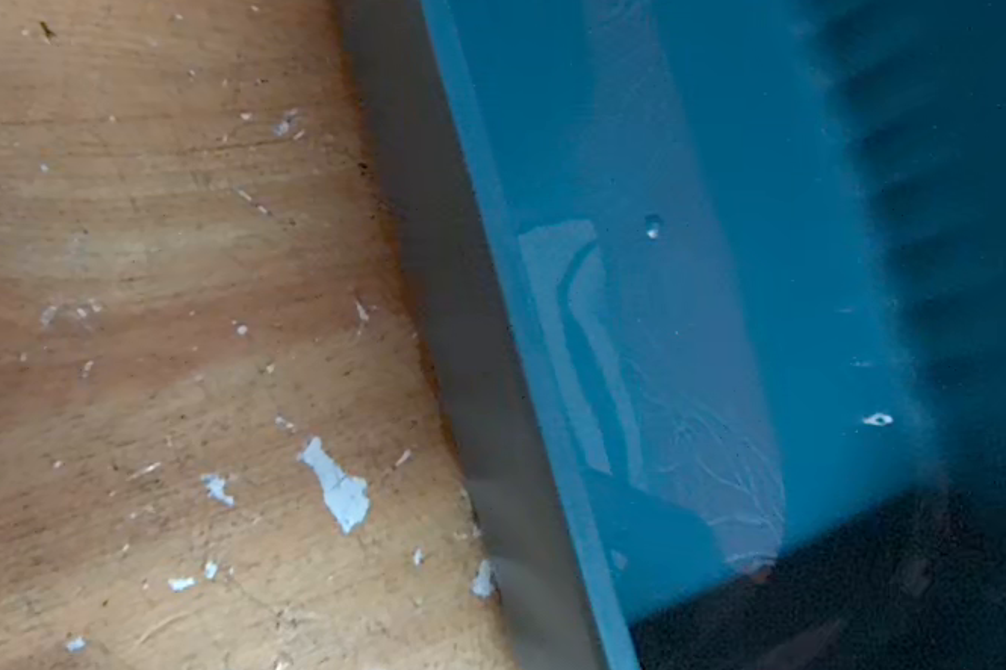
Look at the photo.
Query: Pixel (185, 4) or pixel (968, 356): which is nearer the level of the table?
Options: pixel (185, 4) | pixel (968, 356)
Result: pixel (185, 4)
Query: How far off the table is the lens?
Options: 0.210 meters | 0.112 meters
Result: 0.210 meters
